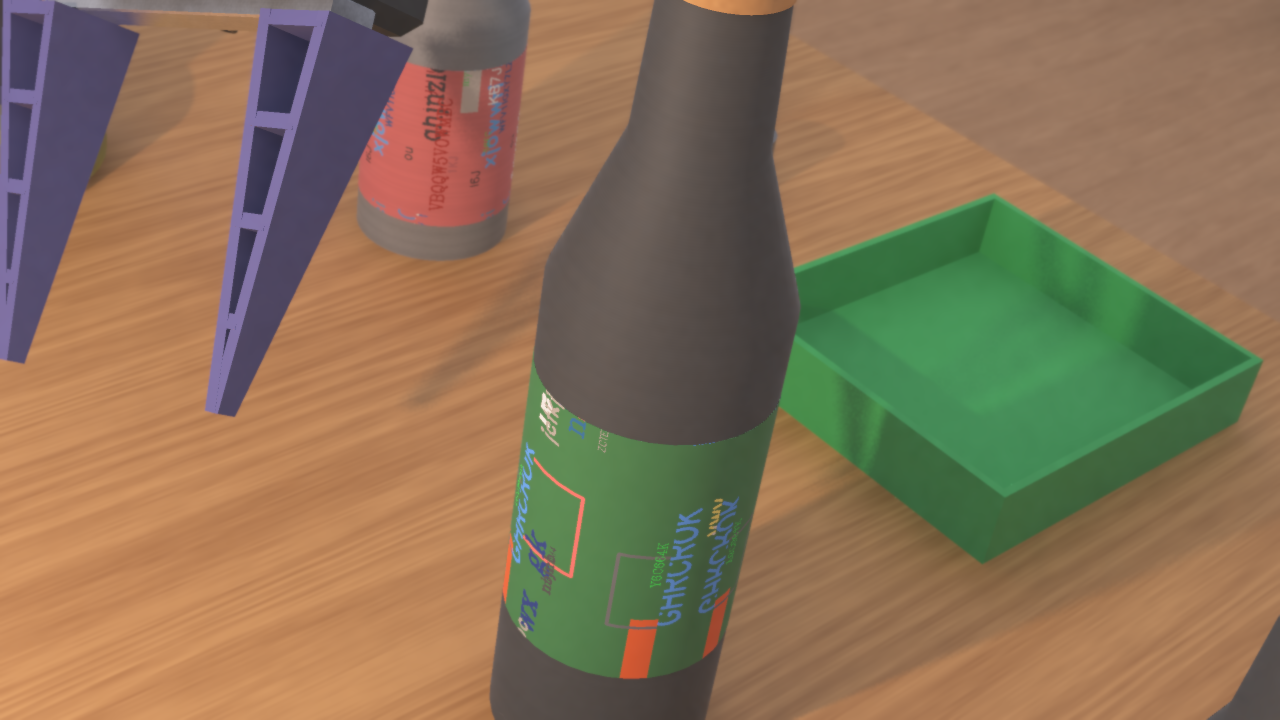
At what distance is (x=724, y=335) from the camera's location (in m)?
0.39

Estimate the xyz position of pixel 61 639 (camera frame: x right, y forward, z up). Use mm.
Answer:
(-157, 487, -76)

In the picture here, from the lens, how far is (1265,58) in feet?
8.89

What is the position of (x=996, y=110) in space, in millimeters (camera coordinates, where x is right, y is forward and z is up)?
(483, 2440, 338)

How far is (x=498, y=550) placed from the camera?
54.0cm

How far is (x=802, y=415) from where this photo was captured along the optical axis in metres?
0.61

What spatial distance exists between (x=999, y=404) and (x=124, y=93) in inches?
14.57

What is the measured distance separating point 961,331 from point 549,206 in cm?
16.7

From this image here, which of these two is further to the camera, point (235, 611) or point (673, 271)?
point (235, 611)

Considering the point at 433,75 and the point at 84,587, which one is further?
the point at 433,75

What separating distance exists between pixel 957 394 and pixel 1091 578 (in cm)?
9.3

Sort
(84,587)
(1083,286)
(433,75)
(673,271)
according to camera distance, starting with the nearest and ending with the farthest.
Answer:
(673,271), (84,587), (433,75), (1083,286)

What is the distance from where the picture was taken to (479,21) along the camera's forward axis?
0.61m

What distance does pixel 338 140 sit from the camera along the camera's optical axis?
1.264 ft

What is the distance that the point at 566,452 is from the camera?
0.42 metres

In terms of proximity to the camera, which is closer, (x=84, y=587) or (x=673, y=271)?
(x=673, y=271)

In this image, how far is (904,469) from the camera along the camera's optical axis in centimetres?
58.1

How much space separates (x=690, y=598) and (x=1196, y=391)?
0.25m

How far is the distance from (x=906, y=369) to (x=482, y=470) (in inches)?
6.52

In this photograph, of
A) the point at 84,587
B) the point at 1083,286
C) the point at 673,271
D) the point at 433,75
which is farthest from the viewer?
the point at 1083,286

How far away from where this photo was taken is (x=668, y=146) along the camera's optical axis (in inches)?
14.96

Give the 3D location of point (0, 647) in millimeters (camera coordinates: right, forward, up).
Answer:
(-171, 482, -77)

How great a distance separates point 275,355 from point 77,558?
0.11 meters
